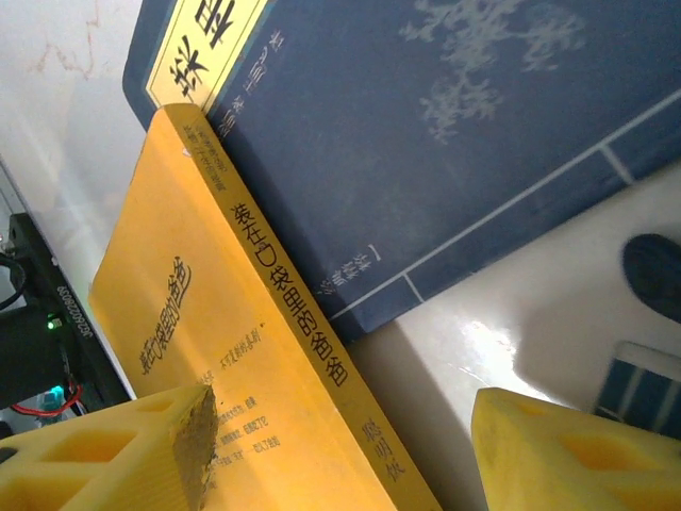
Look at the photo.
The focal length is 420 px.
fingertips to the orange-yellow book near (x=181, y=319): 3.4 inches.
